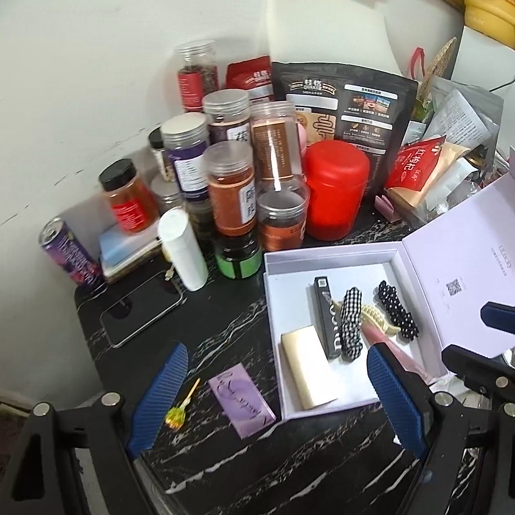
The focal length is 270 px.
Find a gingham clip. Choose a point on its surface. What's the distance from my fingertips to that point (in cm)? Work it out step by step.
Where the fingertips would meet: pixel (273, 340), depth ≈ 13.1 cm
Gingham clip: pixel (352, 325), depth ≈ 33.7 cm
Forward = object depth - fingertip depth = 33.7 - 13.1 = 20.6 cm
Right of the fingertips ≈ 10.3 cm
Down from the fingertips ≈ 3.7 cm
Distance = sqrt(forward^2 + right^2 + down^2) = sqrt(20.6^2 + 10.3^2 + 3.7^2) = 23.3 cm
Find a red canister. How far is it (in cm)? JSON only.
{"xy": [335, 190], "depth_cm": 36.1}
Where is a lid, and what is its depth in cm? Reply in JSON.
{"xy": [493, 273], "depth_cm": 26.3}
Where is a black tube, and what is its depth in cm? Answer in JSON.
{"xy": [326, 318], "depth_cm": 35.2}
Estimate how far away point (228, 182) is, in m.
0.29
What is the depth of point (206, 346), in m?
0.36
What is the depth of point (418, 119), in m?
0.50
